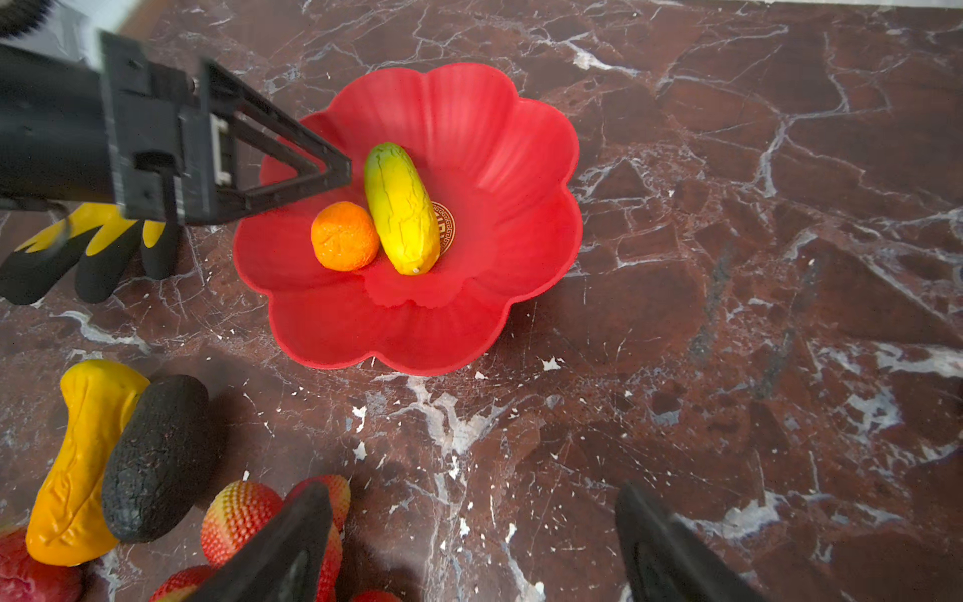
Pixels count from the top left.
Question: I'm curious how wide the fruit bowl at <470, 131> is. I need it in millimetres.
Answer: The fruit bowl at <470, 131>: about 245 mm.

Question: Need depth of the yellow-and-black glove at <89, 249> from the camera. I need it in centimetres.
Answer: 27.7 cm or so.

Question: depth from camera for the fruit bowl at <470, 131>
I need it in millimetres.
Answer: 296 mm.

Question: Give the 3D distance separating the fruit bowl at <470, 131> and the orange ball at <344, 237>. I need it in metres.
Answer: I get 0.139 m.

